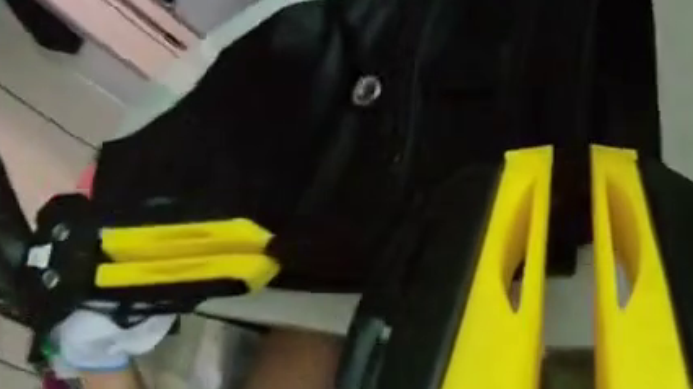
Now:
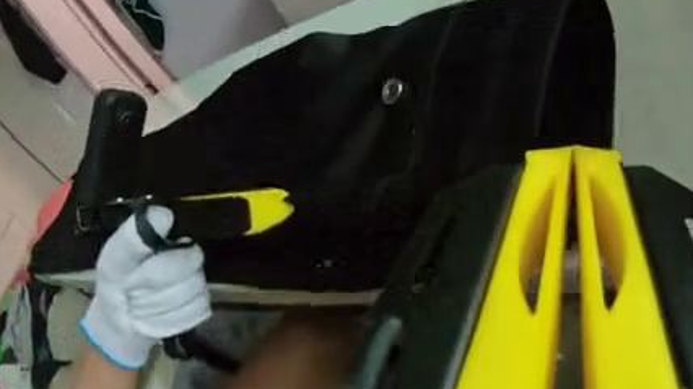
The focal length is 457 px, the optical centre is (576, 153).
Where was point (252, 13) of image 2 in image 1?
out of view
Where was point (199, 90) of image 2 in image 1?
[196, 63]
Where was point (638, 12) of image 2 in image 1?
out of view
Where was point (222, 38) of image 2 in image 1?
out of view
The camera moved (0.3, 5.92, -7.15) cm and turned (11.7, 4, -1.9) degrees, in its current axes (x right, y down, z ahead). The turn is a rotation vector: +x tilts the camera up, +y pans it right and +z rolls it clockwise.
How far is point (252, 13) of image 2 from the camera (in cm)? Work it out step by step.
Same point in image 1: out of view, so can't triangulate
Depth by eye ≈ 201.1 cm
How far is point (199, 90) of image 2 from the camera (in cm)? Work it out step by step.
Same point in image 1: (196, 63)
Lens distortion: too large to triangulate
Depth by eye ≈ 62.5 cm
